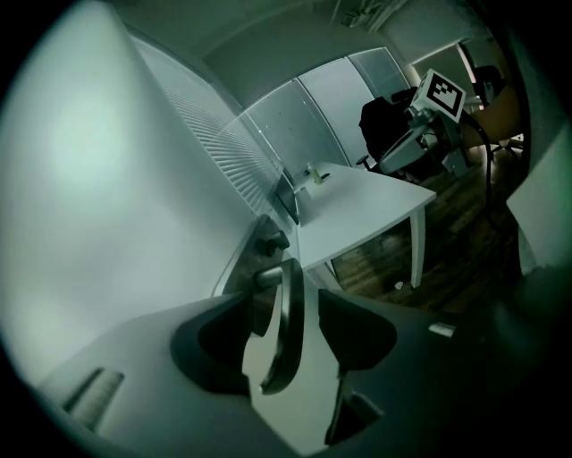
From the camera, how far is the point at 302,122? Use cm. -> approx. 210.8 cm
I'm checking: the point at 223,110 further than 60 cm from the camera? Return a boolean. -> true
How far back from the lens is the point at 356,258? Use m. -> approx. 1.187 m
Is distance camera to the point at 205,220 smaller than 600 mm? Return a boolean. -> true
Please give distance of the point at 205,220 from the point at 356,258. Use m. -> approx. 1.305 m
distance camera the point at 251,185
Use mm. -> approx. 564 mm
